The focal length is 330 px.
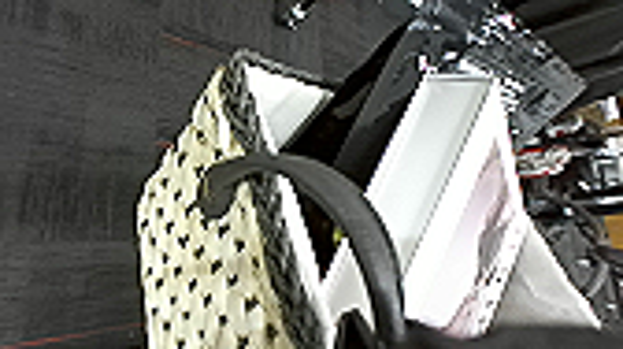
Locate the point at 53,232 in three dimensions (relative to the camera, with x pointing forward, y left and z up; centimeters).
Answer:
(70.6, 54.2, -10.3)

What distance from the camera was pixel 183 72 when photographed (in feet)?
3.213

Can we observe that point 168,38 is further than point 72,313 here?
Yes

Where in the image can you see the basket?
[205,269]

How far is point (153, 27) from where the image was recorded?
0.942 metres

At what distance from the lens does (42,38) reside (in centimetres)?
76.1

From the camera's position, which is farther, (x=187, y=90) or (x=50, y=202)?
(x=187, y=90)

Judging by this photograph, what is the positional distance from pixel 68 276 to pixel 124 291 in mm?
118

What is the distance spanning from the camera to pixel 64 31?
31.25 inches

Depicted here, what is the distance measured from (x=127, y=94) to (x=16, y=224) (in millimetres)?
390

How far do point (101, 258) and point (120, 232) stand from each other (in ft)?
0.226

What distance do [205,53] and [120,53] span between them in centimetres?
25.2

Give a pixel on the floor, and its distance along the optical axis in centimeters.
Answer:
(76,113), 77.6 centimeters

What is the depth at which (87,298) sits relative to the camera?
72.1 cm

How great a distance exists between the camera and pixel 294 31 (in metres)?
1.331

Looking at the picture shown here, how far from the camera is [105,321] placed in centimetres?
73.4

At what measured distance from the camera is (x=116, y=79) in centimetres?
85.1

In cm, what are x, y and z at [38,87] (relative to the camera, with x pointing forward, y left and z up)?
(73.7, 59.9, 21.6)
